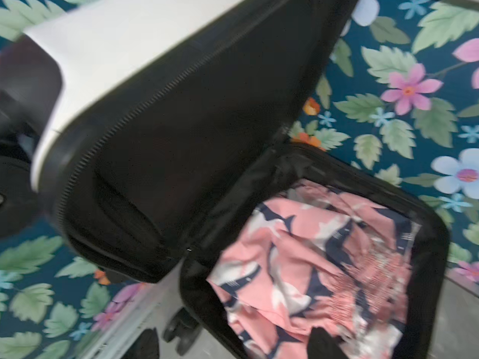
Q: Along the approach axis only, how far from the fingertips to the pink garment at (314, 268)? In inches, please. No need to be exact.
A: 9 in
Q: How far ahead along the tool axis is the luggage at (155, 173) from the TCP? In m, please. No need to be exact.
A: 0.15 m
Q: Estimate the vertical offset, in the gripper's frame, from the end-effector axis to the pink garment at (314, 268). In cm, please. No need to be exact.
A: Down 17 cm
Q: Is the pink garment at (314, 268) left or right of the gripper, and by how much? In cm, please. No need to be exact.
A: Right 12 cm
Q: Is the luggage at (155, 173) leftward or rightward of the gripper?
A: Left
